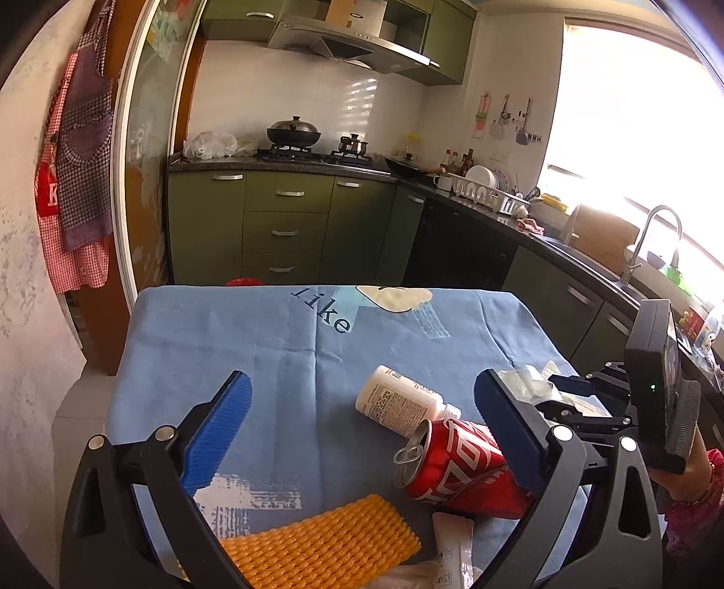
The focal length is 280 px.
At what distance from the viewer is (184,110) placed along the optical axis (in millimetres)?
1136

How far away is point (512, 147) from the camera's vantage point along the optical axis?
1320 millimetres

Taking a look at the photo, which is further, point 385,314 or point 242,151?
point 242,151

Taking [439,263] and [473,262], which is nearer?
[473,262]

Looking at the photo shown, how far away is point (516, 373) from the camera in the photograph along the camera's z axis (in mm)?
320

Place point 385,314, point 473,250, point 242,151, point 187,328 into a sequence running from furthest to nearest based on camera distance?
point 242,151
point 473,250
point 385,314
point 187,328

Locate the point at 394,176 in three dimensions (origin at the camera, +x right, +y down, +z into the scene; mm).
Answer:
(218, -743, 1569)

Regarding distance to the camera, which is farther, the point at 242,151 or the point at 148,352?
the point at 242,151

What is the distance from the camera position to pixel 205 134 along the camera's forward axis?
1.207 metres

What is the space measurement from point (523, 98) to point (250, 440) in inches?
77.71

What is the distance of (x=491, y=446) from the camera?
0.148 meters

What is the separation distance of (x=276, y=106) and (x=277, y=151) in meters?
0.396

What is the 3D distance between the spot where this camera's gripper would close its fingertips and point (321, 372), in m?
0.151

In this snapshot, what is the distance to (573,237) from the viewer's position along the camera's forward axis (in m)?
1.030

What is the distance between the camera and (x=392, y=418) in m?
0.208

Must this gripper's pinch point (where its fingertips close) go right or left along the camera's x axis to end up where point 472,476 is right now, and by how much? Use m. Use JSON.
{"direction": "right", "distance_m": 0.070}

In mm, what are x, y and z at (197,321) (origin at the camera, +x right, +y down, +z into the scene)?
(-180, 24, 272)

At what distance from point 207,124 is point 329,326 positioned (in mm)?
1729

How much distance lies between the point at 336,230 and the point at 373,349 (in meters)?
1.313

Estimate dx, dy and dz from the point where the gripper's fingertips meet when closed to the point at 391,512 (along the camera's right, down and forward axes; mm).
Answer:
(20, 96, 3)

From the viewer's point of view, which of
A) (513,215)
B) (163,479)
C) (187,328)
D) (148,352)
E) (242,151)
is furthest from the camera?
(242,151)

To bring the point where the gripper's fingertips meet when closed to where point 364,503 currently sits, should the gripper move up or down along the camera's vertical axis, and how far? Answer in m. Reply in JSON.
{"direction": "down", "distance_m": 0.094}

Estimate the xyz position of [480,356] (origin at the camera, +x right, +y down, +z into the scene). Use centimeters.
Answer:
(16.4, 7.7, 34.4)

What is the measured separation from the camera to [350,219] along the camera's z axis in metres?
1.543

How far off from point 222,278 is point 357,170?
94.2cm

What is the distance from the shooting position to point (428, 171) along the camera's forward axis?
5.069ft

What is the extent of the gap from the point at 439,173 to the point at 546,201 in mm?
661
